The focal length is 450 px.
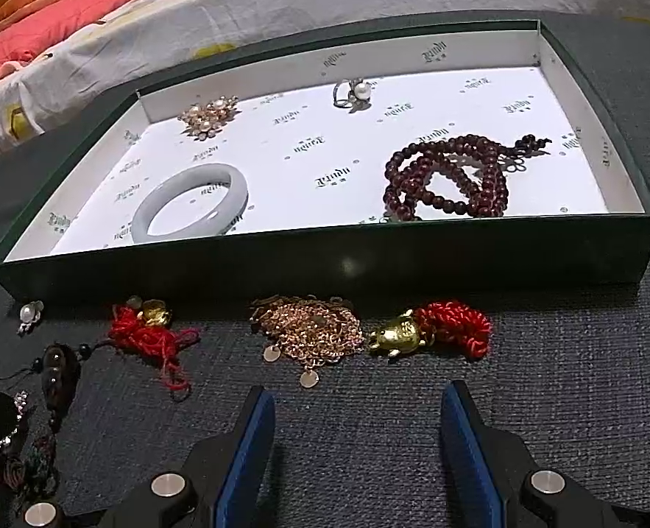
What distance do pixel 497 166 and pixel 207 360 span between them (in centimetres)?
15.1

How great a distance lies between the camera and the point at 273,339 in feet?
0.551

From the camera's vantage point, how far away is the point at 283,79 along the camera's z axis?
32.4 cm

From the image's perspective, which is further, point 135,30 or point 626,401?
point 135,30

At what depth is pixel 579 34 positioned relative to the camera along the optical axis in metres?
0.338

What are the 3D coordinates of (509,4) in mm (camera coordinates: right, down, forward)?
(211, -313, 440)

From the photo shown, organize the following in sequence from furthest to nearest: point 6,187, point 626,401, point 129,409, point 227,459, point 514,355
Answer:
point 6,187
point 129,409
point 514,355
point 626,401
point 227,459

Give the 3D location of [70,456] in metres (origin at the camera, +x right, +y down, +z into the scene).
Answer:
(-0.106, 0.077, 0.151)

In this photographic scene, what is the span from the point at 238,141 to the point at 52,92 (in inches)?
27.71

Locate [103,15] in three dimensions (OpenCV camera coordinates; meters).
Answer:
(-0.727, -0.803, 1.171)

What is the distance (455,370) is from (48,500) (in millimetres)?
166

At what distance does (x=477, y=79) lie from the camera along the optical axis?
27.3 cm

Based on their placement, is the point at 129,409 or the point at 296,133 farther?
the point at 296,133

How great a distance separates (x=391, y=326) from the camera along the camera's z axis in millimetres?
150

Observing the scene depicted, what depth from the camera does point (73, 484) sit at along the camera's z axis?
0.141 m

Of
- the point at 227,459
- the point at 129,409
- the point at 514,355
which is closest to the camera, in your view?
the point at 227,459

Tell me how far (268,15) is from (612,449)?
2.013ft

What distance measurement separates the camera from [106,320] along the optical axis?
0.201 metres

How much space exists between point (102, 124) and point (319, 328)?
0.272 meters

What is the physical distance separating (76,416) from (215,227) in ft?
0.363

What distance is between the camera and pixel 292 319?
0.164m

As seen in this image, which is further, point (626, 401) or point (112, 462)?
point (112, 462)

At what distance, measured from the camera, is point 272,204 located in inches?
8.94
